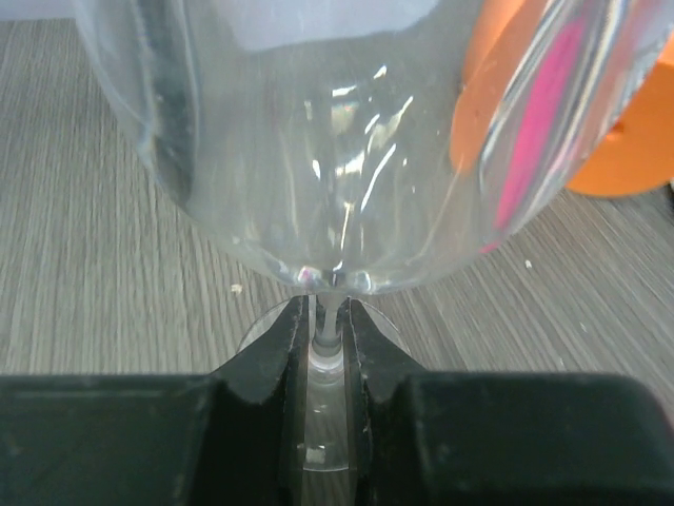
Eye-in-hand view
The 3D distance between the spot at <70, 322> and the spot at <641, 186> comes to 10.8 inches.
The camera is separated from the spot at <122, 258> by 7.2 inches.
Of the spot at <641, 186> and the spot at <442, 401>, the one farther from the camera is the spot at <641, 186>.
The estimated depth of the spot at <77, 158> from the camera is 8.6 inches.
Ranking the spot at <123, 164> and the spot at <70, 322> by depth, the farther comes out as the spot at <123, 164>.
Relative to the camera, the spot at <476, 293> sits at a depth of 7.2 inches.
